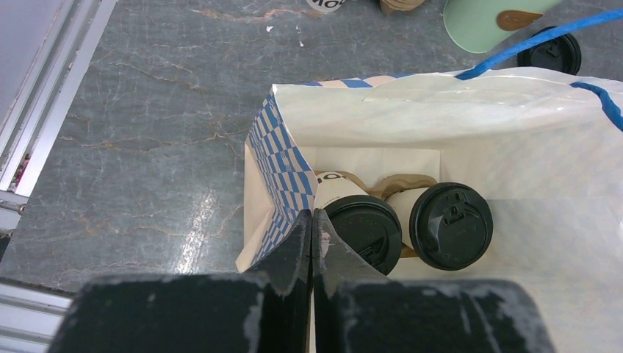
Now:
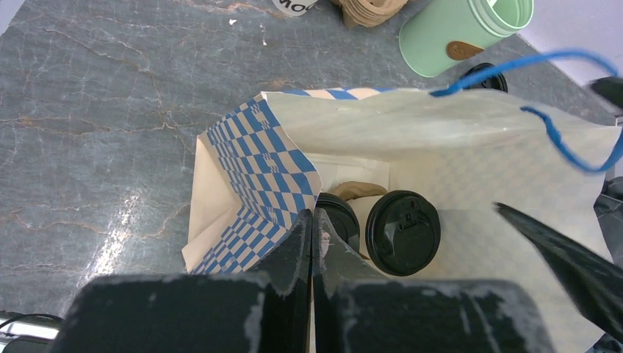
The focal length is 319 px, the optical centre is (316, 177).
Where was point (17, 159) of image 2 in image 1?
[104, 177]
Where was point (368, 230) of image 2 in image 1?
[411, 226]
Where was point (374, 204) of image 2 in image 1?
[417, 199]
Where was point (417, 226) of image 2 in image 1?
[465, 219]
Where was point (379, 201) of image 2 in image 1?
[422, 195]
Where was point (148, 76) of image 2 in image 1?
[199, 91]
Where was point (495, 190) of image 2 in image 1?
[554, 176]
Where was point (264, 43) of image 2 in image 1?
[301, 44]
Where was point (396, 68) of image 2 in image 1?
[442, 48]
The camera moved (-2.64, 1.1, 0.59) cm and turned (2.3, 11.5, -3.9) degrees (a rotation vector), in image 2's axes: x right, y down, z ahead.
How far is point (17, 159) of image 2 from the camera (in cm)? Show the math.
Same point in image 1: (104, 177)
Lens distortion: small
With the camera's turn undone = (104, 177) rotated by (-2.3, -11.5, 3.9) degrees = (-4, 172)
Shift in x = -4 - 17 = -21 px
Pixels from centre = -4 - 316 = -320 px
Depth = (focal length * move right - pixels from centre * move ahead) / shift = (319 * (-2.64) - (-320) * 0.59) / (-21) = (-842.16 - (-188.8)) / (-21) = -653.36 / (-21) = 31.1 cm
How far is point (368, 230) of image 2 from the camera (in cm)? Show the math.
Same point in image 1: (411, 226)
Lens distortion: small
With the camera's turn undone = (411, 226) rotated by (-2.3, -11.5, 3.9) degrees = (341, 241)
Shift in x = 341 - 368 = -27 px
Pixels from centre = 341 - 316 = 25 px
Depth = (focal length * move right - pixels from centre * move ahead) / shift = (319 * (-2.64) - 25 * 0.59) / (-27) = (-842.16 - 14.75) / (-27) = -856.91 / (-27) = 31.7 cm
